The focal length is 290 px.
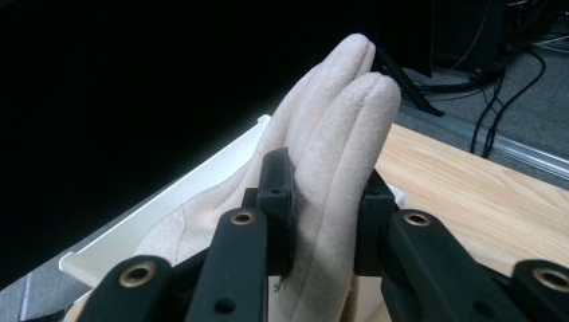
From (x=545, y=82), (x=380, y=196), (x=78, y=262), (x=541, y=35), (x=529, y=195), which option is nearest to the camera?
(x=380, y=196)

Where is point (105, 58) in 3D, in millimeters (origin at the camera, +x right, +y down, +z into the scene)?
(-358, -205, 581)

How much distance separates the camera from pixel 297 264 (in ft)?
0.276

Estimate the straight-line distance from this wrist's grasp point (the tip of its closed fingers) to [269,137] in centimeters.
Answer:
3.6

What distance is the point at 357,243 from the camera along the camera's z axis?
0.082 m

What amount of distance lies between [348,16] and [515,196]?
0.958m

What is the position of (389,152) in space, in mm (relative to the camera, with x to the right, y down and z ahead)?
(170, -13, 467)

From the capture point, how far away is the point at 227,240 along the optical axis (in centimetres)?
6.5

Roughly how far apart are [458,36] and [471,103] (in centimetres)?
31.5

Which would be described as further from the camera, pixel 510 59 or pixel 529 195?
pixel 510 59

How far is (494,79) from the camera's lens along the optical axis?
4.575 ft

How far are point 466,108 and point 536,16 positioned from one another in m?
0.635

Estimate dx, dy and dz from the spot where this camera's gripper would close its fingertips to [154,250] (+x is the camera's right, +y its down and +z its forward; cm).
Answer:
(-5.9, 2.8, 0.1)

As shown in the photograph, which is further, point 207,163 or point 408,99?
point 408,99

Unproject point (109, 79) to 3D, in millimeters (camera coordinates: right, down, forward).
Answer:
(-360, -167, 598)

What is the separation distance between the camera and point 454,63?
143.5 cm

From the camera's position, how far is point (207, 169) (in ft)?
1.186

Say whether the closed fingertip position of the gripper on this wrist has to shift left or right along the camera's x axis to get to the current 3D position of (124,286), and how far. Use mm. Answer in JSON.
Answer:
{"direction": "left", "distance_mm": 39}

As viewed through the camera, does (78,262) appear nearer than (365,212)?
No

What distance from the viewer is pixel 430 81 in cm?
152.4

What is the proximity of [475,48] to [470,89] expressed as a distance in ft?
0.604

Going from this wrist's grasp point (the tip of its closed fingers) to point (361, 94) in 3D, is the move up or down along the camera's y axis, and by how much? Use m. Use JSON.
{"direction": "up", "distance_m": 0.025}

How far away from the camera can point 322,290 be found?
0.083m

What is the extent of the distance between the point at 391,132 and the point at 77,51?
1.955 ft

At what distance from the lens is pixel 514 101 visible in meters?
1.274

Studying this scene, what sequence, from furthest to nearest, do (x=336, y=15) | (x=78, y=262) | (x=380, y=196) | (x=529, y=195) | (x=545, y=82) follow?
1. (x=545, y=82)
2. (x=336, y=15)
3. (x=529, y=195)
4. (x=78, y=262)
5. (x=380, y=196)

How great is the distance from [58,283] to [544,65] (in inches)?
94.56
